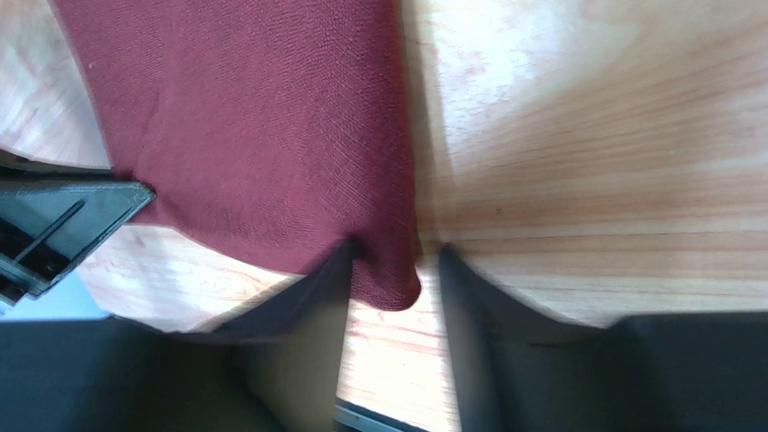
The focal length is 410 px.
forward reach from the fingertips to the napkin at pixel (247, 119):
0.049 m.
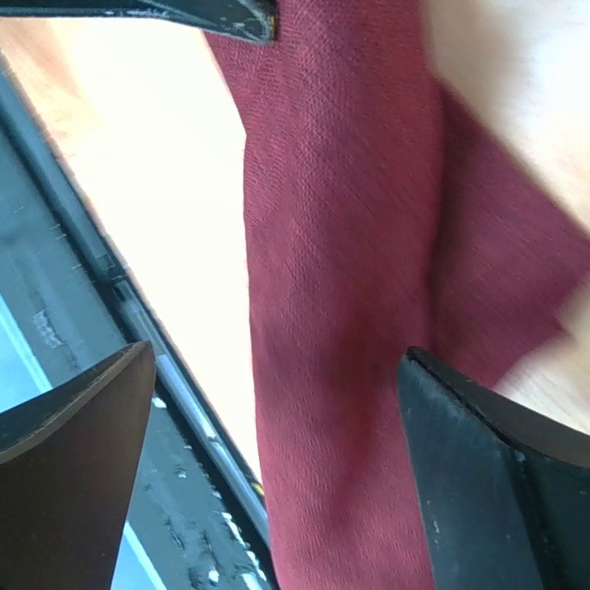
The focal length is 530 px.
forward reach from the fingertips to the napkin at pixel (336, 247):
0.017 m.
